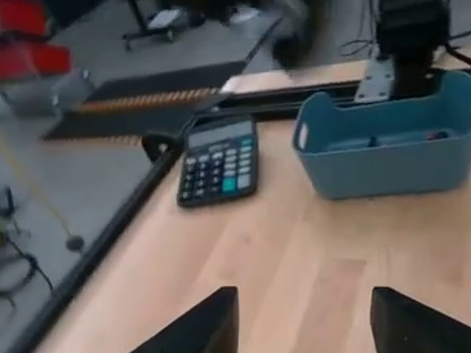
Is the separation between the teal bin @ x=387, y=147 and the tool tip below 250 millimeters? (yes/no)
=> no
